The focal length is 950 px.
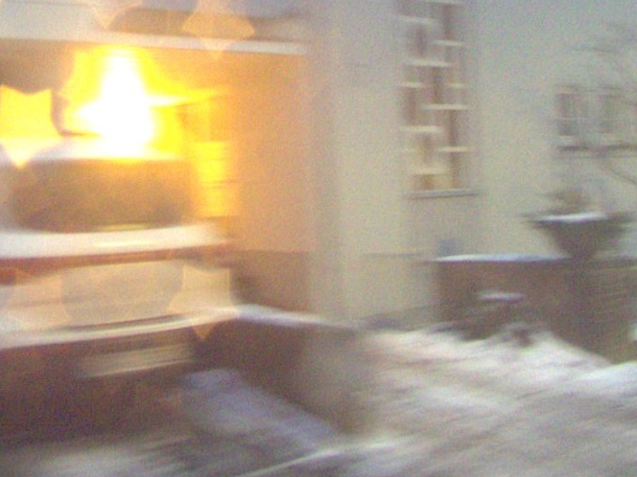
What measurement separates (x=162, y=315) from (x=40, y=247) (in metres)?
0.83

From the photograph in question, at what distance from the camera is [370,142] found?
36.6 ft

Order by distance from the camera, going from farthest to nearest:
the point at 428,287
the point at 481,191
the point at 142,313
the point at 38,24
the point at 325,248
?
the point at 481,191
the point at 428,287
the point at 325,248
the point at 38,24
the point at 142,313

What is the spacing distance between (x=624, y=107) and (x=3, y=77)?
936 cm

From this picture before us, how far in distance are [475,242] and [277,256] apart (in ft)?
8.60

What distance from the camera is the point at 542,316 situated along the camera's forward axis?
9414 mm

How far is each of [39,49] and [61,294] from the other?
393cm

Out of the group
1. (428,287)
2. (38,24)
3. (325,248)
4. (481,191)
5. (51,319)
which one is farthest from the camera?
(481,191)

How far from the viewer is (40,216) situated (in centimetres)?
487

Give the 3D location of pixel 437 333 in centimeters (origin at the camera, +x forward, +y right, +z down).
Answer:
(985, 109, 88)

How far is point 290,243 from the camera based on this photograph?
1088 cm

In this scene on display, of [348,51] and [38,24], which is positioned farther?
[348,51]

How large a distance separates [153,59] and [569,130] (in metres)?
6.16

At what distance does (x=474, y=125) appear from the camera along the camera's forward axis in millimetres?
12546

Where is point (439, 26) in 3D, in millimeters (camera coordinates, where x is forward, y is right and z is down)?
(12105, 1397, -2471)

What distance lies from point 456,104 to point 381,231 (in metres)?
2.20

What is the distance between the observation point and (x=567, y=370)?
28.8 ft

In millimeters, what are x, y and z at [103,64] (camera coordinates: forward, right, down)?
(10229, -2330, -1846)

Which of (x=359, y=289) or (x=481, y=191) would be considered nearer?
(x=359, y=289)

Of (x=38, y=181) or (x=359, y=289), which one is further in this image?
(x=359, y=289)

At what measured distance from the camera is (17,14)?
733 cm

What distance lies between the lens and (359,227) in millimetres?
10993

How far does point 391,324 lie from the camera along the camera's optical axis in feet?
37.0
